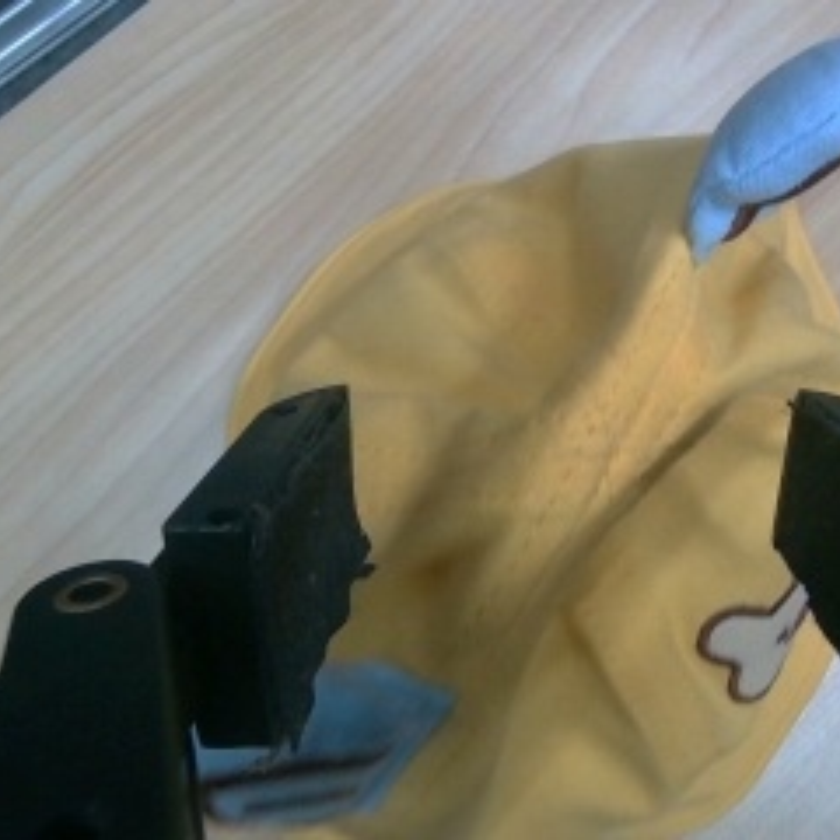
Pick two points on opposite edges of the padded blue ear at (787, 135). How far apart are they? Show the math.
Actual size ≈ 1.6 cm
Opposite edges: (754, 88), (818, 179)
Size in pixels = √((818 - 754)² + (179 - 88)²) = 111 px
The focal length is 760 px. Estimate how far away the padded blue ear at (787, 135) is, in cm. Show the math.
Distance from the camera = focal length · actual size / size in pixels = 760 · 1.6 / 111 = 11.0 cm
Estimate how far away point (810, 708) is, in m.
0.222
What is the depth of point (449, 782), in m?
0.148
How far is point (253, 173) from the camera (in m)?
0.257
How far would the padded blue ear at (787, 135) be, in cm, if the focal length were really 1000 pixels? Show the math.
Distance from the camera = focal length · actual size / size in pixels = 1000 · 1.6 / 111 = 14.4 cm
